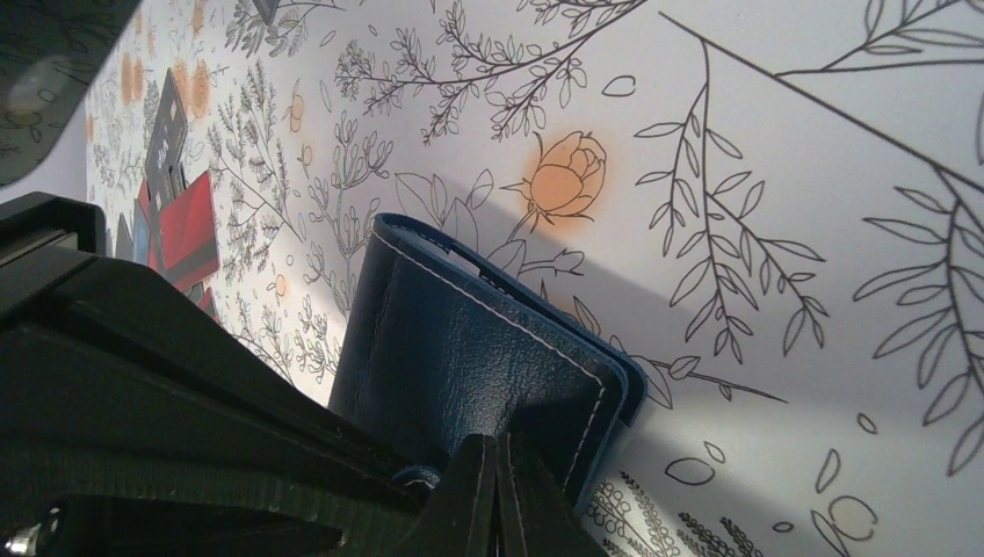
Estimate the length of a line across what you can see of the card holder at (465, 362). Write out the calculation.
Real size ≈ 4.7 cm
Edge pixels: (413, 460), (529, 290)
Size in the image = √((529 - 413)² + (460 - 290)²) = 206 px
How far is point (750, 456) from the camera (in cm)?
8.0
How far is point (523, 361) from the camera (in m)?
0.092
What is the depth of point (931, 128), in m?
0.063
